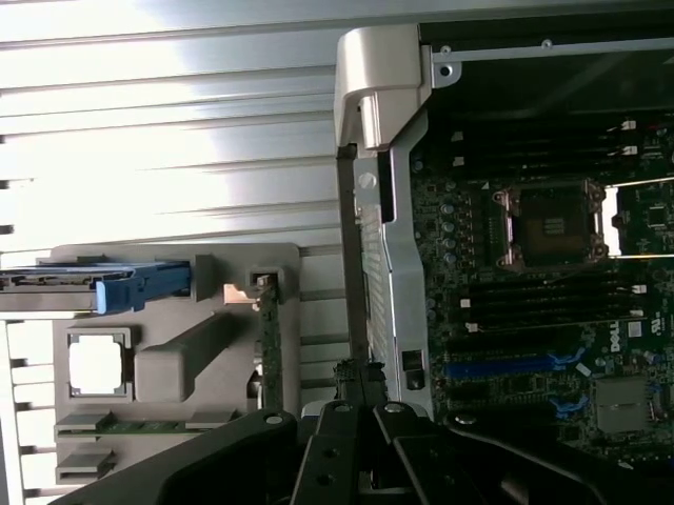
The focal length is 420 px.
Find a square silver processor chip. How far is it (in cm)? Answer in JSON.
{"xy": [95, 357], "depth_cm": 35.0}
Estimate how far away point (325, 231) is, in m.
0.369
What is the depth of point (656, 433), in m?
0.357
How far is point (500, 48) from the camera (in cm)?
19.9
